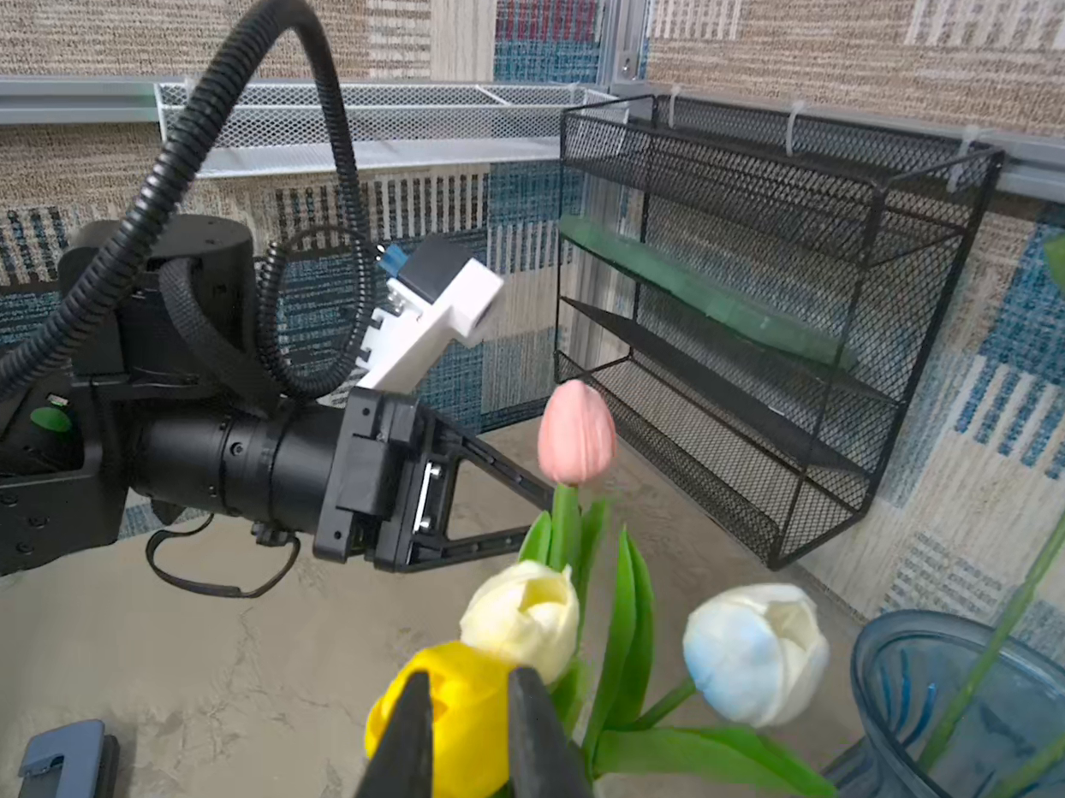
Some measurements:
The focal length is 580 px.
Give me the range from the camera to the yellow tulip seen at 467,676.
13.6 cm

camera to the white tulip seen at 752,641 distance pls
16.0 cm

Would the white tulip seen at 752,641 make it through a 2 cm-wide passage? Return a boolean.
false

